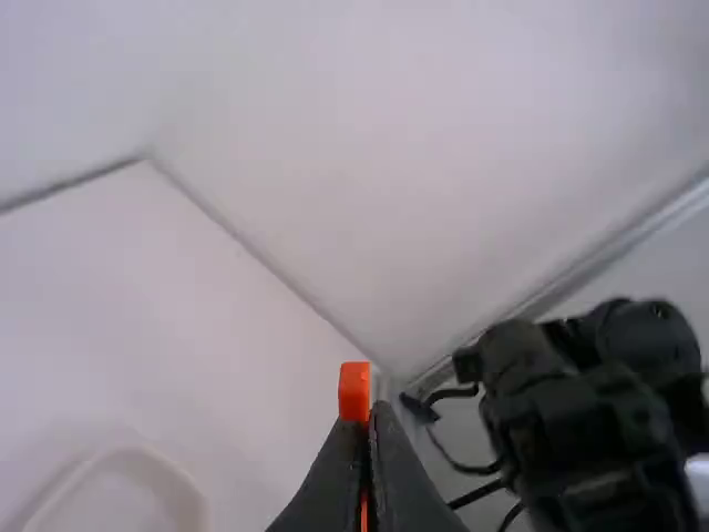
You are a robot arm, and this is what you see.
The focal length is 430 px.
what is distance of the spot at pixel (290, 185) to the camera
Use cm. 87.3 centimetres.
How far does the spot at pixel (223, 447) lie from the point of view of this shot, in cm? 56.7 centimetres.
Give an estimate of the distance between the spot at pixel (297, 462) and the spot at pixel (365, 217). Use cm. 47.6 centimetres.
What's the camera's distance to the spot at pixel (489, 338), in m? 0.295 metres.
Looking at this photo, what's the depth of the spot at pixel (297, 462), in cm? 64.6 centimetres.
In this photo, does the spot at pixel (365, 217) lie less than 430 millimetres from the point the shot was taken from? No.
